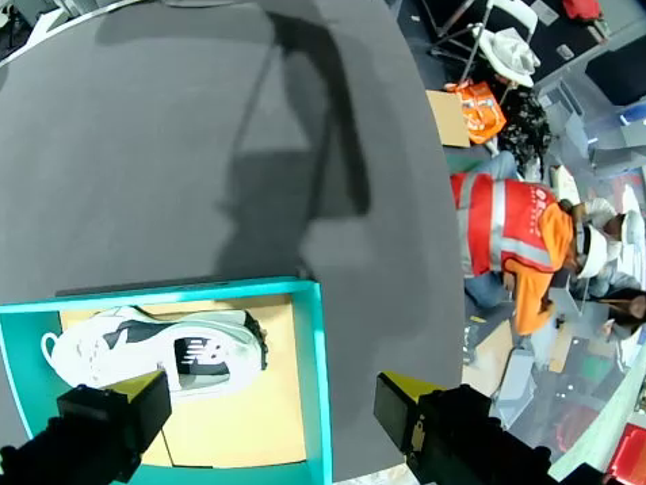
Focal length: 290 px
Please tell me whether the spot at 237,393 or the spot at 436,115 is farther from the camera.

spot at 436,115

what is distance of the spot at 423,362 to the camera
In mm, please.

411

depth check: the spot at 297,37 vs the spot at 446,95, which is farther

spot at 446,95

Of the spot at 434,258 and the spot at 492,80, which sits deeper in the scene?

spot at 492,80

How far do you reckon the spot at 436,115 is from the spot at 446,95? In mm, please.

181

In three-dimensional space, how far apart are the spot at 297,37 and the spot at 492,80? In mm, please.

1690

